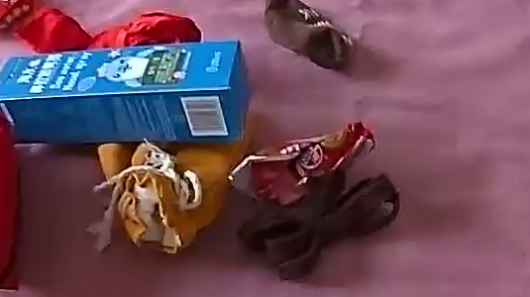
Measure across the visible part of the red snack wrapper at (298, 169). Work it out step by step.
True size ≈ 9.3 cm
Opposite edges: (242, 189), (374, 143)
Apparent size = √((374 − 242)² + (189 − 143)²) = 140 px
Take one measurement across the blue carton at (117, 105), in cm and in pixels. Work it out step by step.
True size ≈ 6.1 cm
Opposite edges: (115, 48), (119, 140)
Apparent size = √((119 − 115)² + (140 − 48)²) = 92 px
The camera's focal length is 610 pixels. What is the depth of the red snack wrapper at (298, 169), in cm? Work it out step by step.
Distance from the camera = focal length × true size / apparent size = 610 × 9.3 / 140 = 40.5 cm
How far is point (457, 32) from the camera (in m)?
0.524
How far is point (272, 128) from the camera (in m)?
0.452
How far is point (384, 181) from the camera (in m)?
0.384
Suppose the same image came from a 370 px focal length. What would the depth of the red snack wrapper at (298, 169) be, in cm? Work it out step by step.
Distance from the camera = focal length × true size / apparent size = 370 × 9.3 / 140 = 24.6 cm
